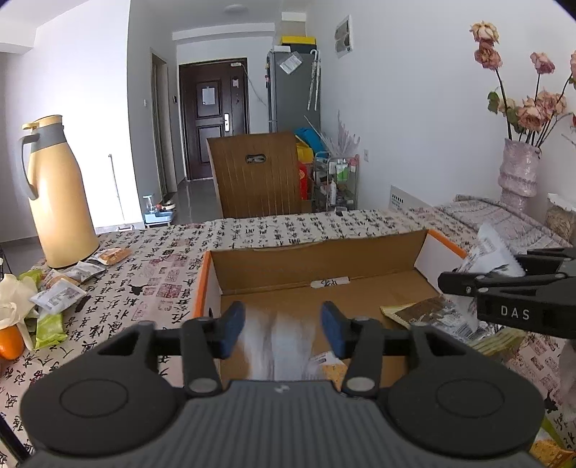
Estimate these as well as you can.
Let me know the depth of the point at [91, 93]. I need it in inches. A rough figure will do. 73in, roughly.
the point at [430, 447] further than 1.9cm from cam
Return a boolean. true
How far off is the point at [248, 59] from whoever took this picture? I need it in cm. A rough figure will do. Roughly 376cm from the viewpoint.
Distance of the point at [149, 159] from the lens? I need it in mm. The point at [149, 159] sits about 2775mm away.
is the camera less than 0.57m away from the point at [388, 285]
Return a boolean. true
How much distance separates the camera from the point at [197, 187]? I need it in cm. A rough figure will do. 398cm from the camera.
